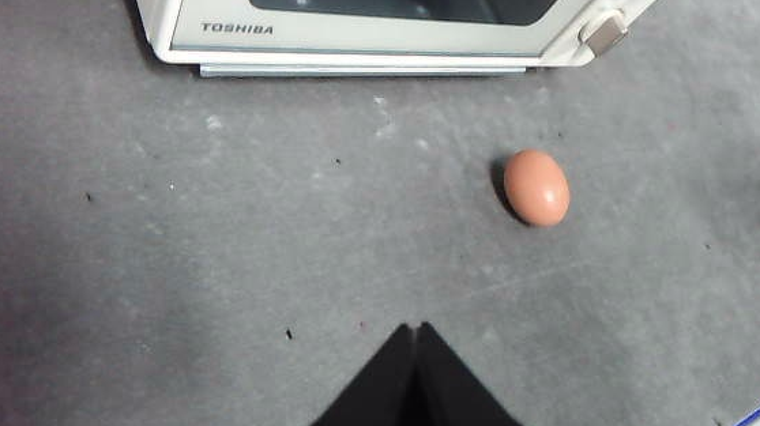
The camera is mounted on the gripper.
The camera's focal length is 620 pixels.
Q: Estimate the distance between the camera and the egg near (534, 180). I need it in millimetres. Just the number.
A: 446
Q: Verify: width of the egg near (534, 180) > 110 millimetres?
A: no
